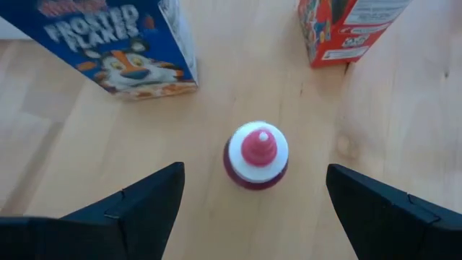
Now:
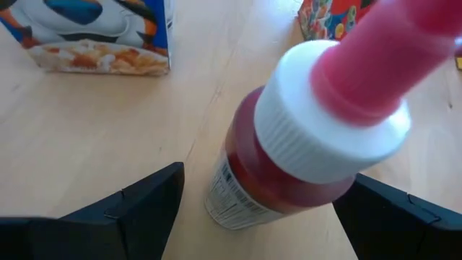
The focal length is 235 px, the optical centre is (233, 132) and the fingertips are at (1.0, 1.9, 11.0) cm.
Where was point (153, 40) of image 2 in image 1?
[183, 77]
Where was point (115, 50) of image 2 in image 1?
[162, 86]
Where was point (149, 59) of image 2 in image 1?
[182, 86]
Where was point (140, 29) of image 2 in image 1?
[173, 74]
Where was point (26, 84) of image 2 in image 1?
[115, 112]
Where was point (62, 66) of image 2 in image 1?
[132, 98]
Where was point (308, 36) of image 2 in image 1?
[305, 32]
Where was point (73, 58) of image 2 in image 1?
[138, 94]
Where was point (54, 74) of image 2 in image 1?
[129, 102]
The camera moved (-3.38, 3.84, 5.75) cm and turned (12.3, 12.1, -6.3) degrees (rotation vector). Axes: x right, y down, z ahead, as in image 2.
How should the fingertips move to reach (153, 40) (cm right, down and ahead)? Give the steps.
In image 1: (183, 77)
Lens distortion: small
Without the rotation = (183, 77) rotated by (-12.3, -12.1, 6.3) degrees = (134, 118)
Disparity in y = 118 - 40 = 78 px
Pixels from centre = 118 - 132 = -14 px
Depth = (focal length * move down - pixels from centre * move ahead) / disparity = (235 * 3.84 - (-14) * 5.75) / 78 = (902.4 - (-80.5)) / 78 = 982.9 / 78 = 12.6 cm
Right of the camera = (x - centre x) * depth / focal length = (153 - 233) * 12.6 / 235 = -4.3 cm
Down from the camera = (y - centre y) * depth / focal length = (40 - 132) * 12.6 / 235 = -4.9 cm
From the fingertips = (right, down, depth) - fingertips = (-4.3, -4.9, 12.6) - (1.0, 1.9, 11.0) = (-5.3, -6.8, 1.6) cm
Would the fingertips close on that exact spot? no
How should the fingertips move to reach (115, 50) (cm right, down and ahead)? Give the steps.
In image 1: (162, 86)
Lens distortion: small
Without the rotation = (162, 86) rotated by (-12.3, -12.1, 6.3) degrees = (109, 124)
Disparity in y = 124 - 50 = 74 px
Pixels from centre = 124 - 132 = -8 px
Depth = (focal length * move down - pixels from centre * move ahead) / disparity = (235 * 3.84 - (-8) * 5.75) / 74 = (902.4 - (-46)) / 74 = 948.4 / 74 = 12.8 cm
Right of the camera = (x - centre x) * depth / focal length = (115 - 233) * 12.8 / 235 = -6.4 cm
Down from the camera = (y - centre y) * depth / focal length = (50 - 132) * 12.8 / 235 = -4.5 cm
From the fingertips = (right, down, depth) - fingertips = (-6.4, -4.5, 12.8) - (1.0, 1.9, 11.0) = (-7.4, -6.4, 1.8) cm
Would the fingertips close on that exact spot? no
